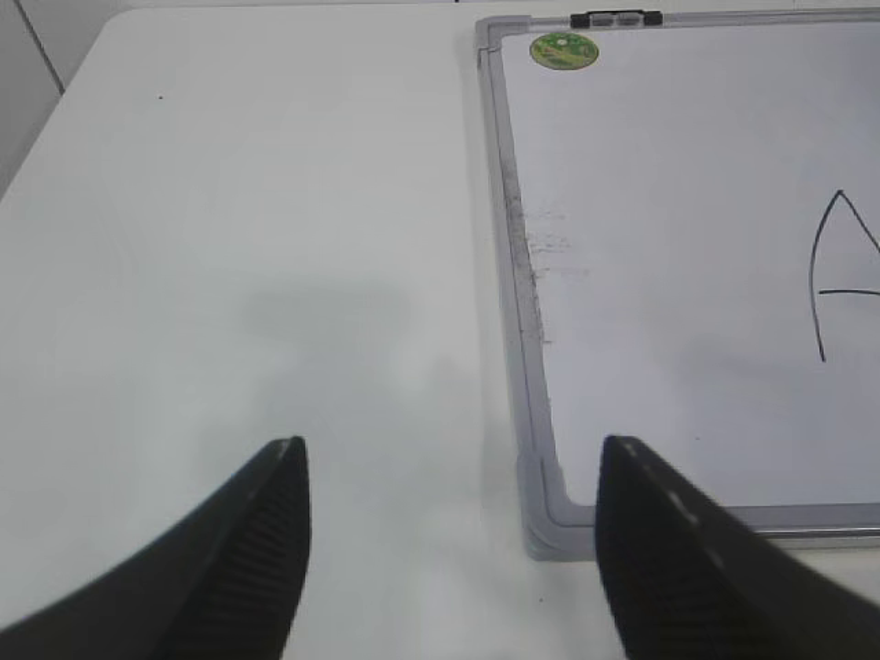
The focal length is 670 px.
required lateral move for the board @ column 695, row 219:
right
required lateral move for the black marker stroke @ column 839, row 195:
right
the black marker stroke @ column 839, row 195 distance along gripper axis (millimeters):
337
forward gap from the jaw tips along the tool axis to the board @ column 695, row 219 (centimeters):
32.1
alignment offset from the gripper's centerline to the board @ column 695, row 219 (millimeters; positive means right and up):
(157, -30)
